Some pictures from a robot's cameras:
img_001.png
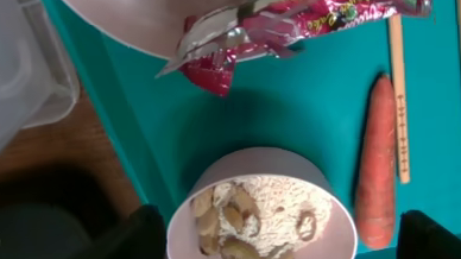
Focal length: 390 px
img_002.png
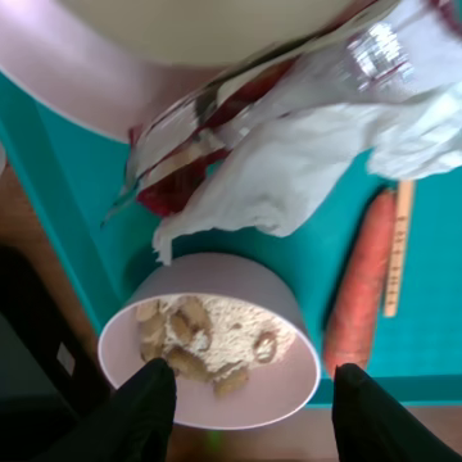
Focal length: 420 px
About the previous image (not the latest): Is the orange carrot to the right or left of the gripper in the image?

Right

